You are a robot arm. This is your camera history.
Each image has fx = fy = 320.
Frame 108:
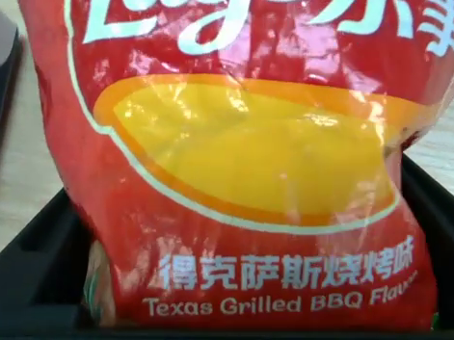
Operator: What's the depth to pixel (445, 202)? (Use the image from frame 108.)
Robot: About 86 millimeters
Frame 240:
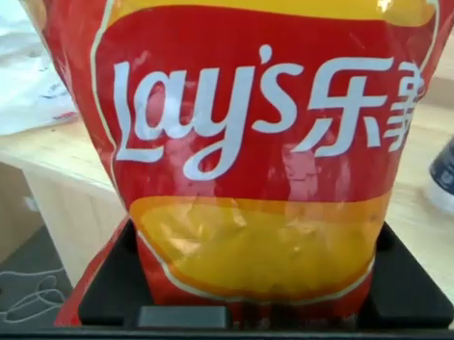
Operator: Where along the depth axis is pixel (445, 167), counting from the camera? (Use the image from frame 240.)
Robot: About 286 millimeters
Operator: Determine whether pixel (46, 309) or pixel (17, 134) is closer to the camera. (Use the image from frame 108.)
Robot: Pixel (46, 309)
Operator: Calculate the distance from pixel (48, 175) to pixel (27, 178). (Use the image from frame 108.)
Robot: About 9 millimeters
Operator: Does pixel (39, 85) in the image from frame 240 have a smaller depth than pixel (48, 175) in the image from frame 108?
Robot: Nope
